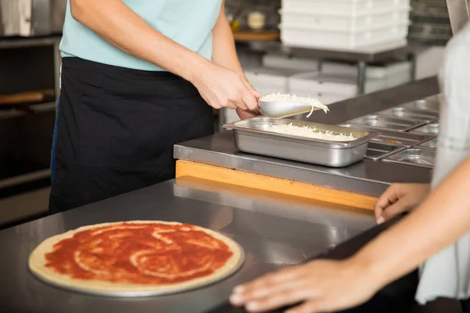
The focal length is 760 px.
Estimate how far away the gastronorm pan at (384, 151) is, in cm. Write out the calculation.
Endpoints: (368, 143), (404, 148)
Physical size ≈ 9.8 cm
Size in pixels = √((404 - 368)² + (148 - 143)²) = 36 px
Depth = focal length × physical size / size in pixels = 760 × 9.8 / 36 = 206.9 cm
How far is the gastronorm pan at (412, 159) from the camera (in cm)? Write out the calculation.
Endpoints: (382, 158), (433, 166)
Physical size ≈ 13.6 cm
Size in pixels = √((433 - 382)² + (166 - 158)²) = 52 px
Depth = focal length × physical size / size in pixels = 760 × 13.6 / 52 = 198.8 cm
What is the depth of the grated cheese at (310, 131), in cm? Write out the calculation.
Endpoints: (269, 125), (354, 139)
Physical size ≈ 22.2 cm
Size in pixels = √((354 - 269)² + (139 - 125)²) = 86 px
Depth = focal length × physical size / size in pixels = 760 × 22.2 / 86 = 196.2 cm
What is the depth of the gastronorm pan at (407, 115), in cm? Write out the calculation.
Endpoints: (380, 111), (437, 119)
Physical size ≈ 19.8 cm
Size in pixels = √((437 - 380)² + (119 - 111)²) = 58 px
Depth = focal length × physical size / size in pixels = 760 × 19.8 / 58 = 259.4 cm
